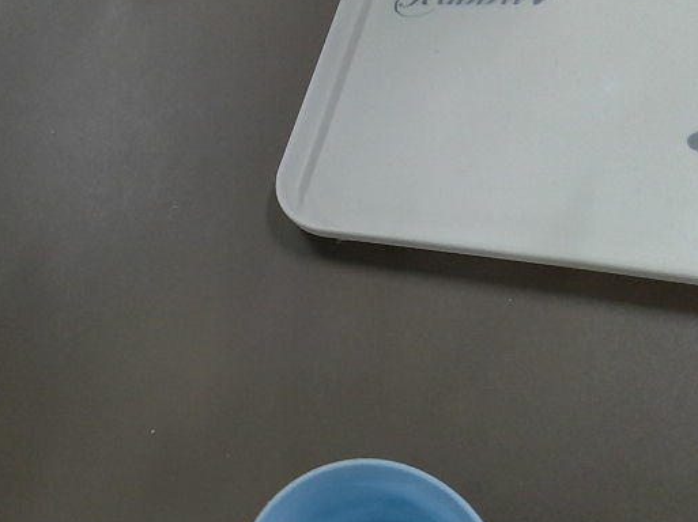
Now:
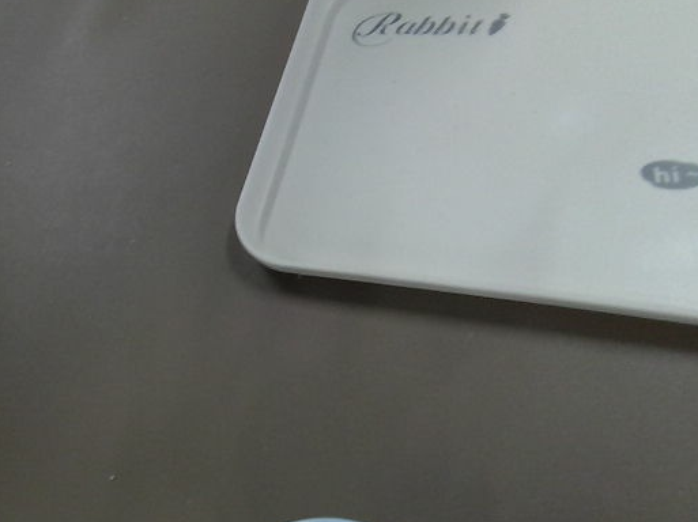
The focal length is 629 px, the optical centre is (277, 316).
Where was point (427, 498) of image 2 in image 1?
[464, 457]
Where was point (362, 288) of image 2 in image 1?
[402, 254]
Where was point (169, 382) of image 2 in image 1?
[209, 343]
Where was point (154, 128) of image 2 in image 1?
[196, 97]
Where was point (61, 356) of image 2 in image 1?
[105, 317]
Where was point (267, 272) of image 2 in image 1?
[307, 237]
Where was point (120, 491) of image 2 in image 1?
[161, 445]
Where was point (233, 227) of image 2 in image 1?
[273, 193]
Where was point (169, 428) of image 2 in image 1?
[209, 387]
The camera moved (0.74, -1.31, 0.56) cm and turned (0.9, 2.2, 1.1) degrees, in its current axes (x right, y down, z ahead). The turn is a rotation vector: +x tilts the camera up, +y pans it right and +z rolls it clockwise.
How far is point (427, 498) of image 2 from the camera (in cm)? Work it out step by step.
In image 1: (464, 457)
Lens distortion: small
Without the rotation = (464, 457) rotated by (-0.9, -2.2, -1.1) degrees = (441, 462)
Shift in y = 462 − 498 = -36 px
Pixels from centre = 462 − 316 = 146 px
Depth = (focal length × move down − pixels from centre × move ahead) ÷ shift = (629 × (-1.31) − 146 × 0.56) ÷ (-36) = (-823.99 − 81.76) ÷ (-36) = -905.75 ÷ (-36) = 25.2 cm
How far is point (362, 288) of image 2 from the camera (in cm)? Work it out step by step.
In image 1: (402, 254)
Lens distortion: small
Without the rotation = (402, 254) rotated by (-0.9, -2.2, -1.1) degrees = (376, 262)
Shift in y = 262 − 288 = -26 px
Pixels from centre = 262 − 316 = -54 px
Depth = (focal length × move down − pixels from centre × move ahead) ÷ shift = (629 × (-1.31) − (-54) × 0.56) ÷ (-26) = (-823.99 − (-30.24)) ÷ (-26) = -793.75 ÷ (-26) = 30.5 cm
